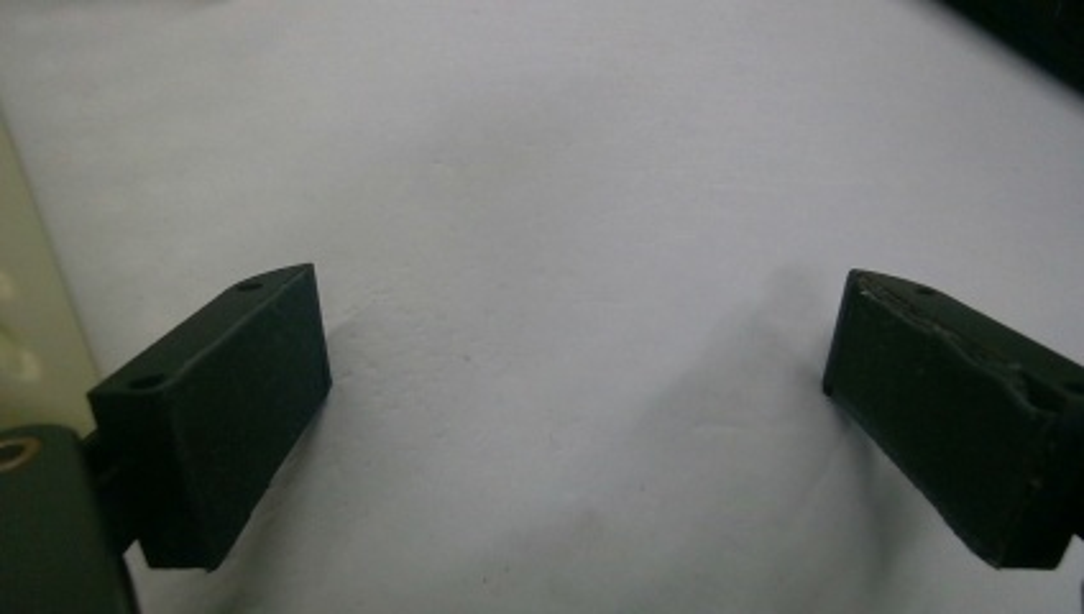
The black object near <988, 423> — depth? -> 64mm.
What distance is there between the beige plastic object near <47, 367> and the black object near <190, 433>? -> 39mm.
